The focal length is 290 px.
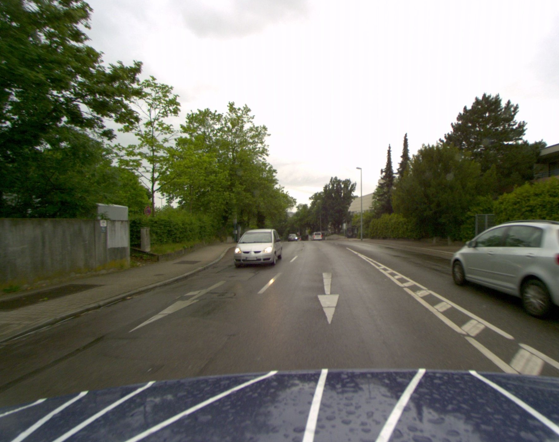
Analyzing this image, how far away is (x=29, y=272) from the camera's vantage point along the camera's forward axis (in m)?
8.40

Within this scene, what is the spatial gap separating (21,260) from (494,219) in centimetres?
2166

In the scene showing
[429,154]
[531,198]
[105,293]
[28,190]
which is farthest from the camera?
[429,154]

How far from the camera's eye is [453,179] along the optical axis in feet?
56.0

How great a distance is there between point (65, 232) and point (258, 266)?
6.11 m

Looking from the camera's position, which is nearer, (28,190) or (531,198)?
(531,198)

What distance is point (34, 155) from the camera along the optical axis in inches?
418

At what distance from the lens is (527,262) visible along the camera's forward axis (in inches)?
164

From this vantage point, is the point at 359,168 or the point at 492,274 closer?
the point at 492,274

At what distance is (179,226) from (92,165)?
5.30 meters

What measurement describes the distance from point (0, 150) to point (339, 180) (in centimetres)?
6760

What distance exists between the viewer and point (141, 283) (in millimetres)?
9561

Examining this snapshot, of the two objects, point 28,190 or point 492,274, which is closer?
point 492,274

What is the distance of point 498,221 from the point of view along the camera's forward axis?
46.0ft

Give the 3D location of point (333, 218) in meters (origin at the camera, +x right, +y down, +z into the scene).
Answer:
(13.84, -0.51, 69.51)

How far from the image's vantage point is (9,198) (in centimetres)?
1223

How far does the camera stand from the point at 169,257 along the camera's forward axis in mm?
14358

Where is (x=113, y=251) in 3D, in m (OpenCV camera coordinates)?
(-5.59, 1.05, 11.09)

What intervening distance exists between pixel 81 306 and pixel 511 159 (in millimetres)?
28042

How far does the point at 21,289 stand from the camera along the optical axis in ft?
26.8

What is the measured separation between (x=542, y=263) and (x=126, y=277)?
11.4m

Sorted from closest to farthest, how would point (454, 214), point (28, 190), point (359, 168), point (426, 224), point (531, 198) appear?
point (531, 198) → point (28, 190) → point (454, 214) → point (426, 224) → point (359, 168)

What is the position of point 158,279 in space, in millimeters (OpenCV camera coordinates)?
(-3871, 1943, 10316)
